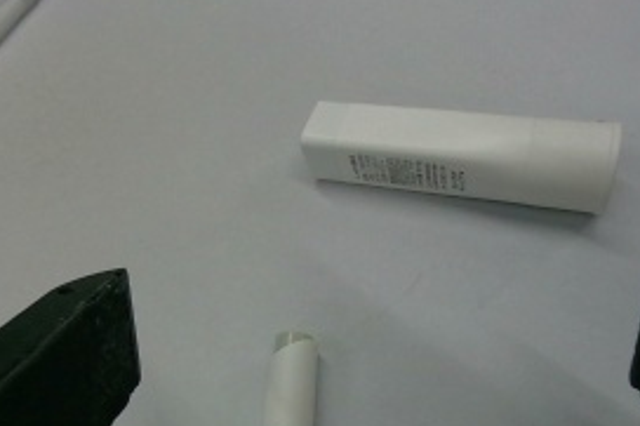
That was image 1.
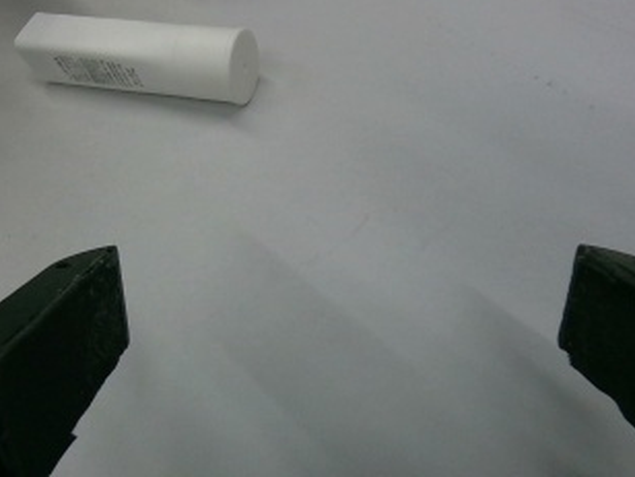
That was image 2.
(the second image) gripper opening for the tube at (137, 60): 1.0 in.
